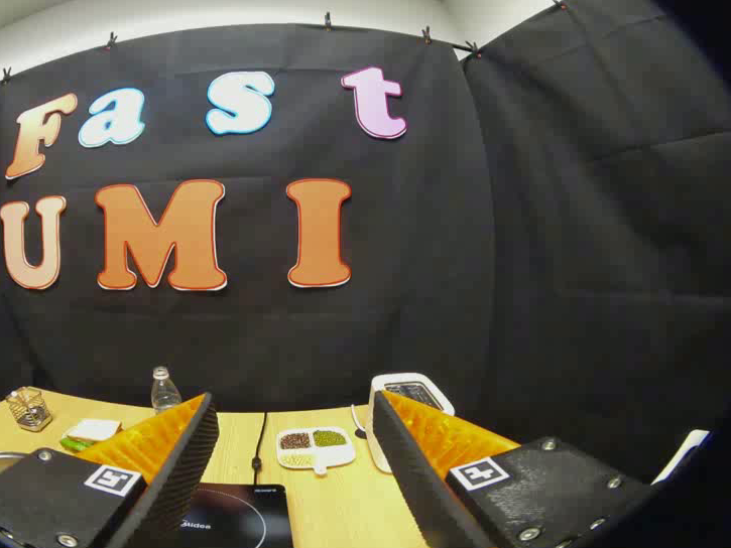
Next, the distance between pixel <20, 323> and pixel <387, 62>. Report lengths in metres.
1.572 m
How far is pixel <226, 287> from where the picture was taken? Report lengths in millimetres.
750 mm
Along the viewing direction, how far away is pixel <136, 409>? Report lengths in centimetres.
62.2 cm
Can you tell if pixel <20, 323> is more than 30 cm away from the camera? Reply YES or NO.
YES
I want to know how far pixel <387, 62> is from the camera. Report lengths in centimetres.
88.0 cm
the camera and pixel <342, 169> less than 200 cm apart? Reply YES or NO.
YES
